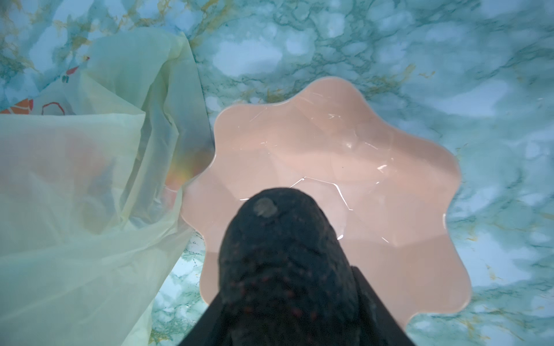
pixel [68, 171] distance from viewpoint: 12.7 centimetres
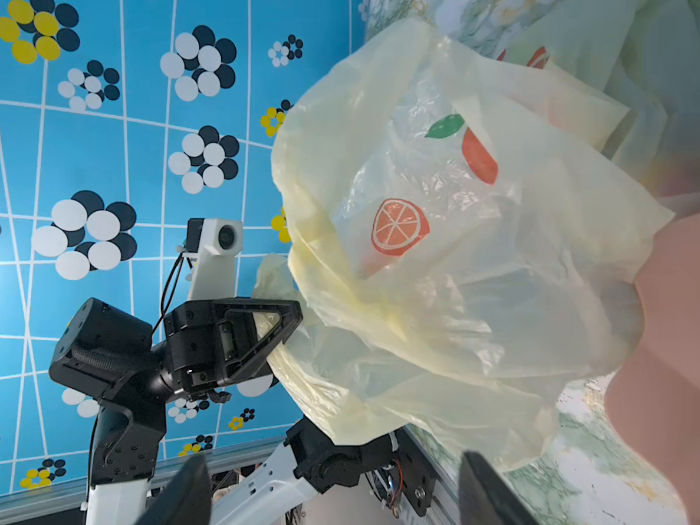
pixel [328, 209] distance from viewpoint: 15.4 centimetres
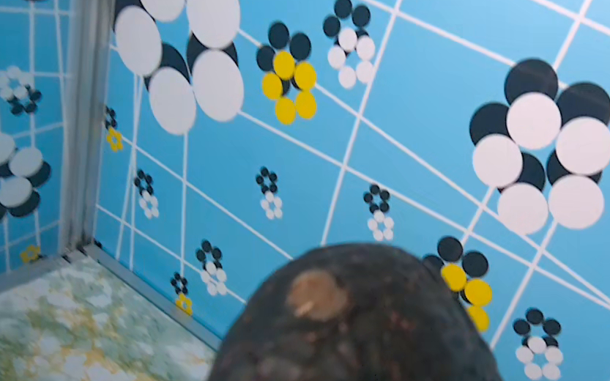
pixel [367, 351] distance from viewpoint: 6.7 centimetres
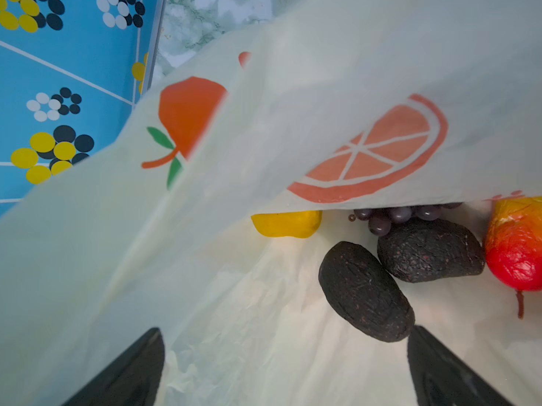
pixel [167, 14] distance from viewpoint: 36.4 centimetres
